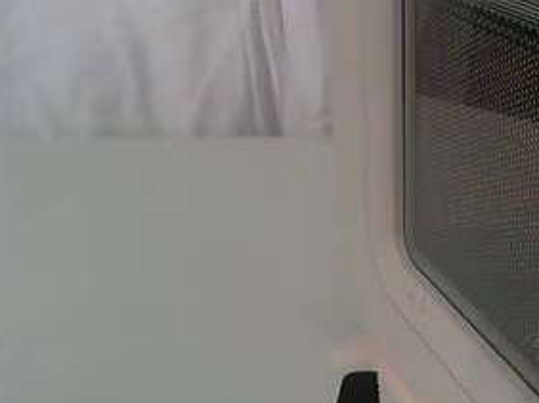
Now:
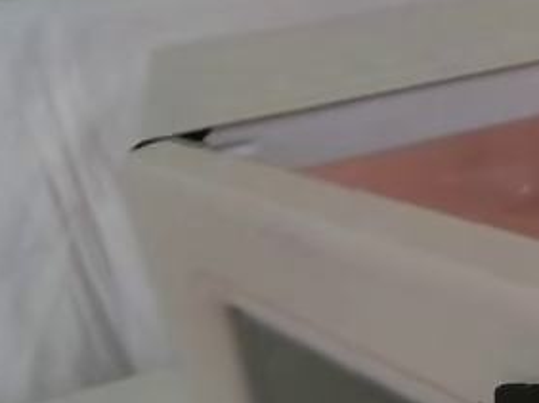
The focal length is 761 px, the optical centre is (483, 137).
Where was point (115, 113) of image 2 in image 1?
out of view
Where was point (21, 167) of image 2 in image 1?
out of view
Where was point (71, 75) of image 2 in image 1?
out of view
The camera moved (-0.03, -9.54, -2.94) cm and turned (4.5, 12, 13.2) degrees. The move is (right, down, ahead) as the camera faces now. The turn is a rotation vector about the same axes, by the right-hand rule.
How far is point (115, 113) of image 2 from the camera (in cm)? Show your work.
Same point in image 1: out of view, so can't triangulate
Depth by eye ≈ 62.8 cm
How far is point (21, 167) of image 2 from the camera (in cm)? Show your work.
Same point in image 1: out of view, so can't triangulate
Depth by eye ≈ 61.3 cm
